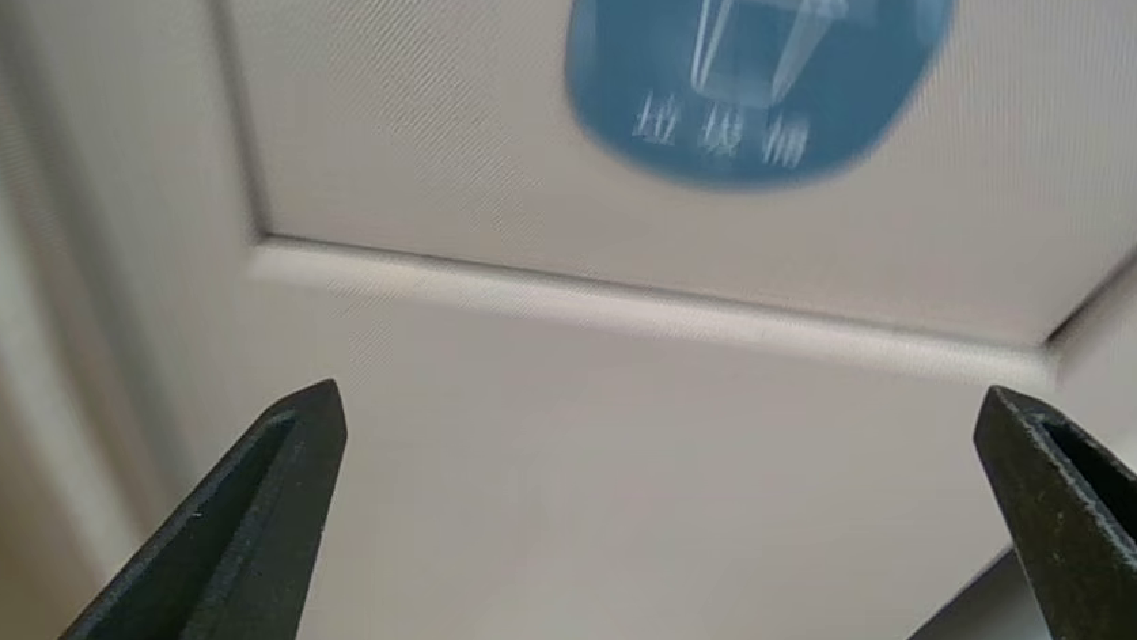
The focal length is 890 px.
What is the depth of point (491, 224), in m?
0.298
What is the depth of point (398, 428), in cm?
37.5
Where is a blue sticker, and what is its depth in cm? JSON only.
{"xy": [747, 53], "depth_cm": 24.2}
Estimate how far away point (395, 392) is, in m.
0.355
